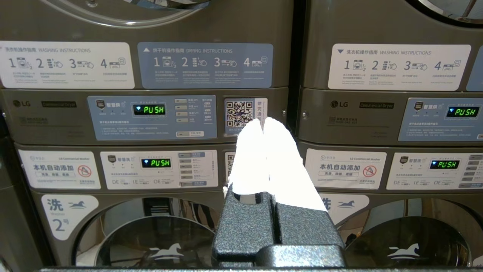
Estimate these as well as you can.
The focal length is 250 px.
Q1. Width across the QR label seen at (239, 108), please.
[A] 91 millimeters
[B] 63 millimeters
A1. B

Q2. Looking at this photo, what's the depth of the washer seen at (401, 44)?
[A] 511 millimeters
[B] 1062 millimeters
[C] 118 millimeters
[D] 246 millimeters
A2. A

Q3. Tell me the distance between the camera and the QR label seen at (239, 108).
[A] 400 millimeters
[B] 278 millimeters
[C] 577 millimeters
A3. C

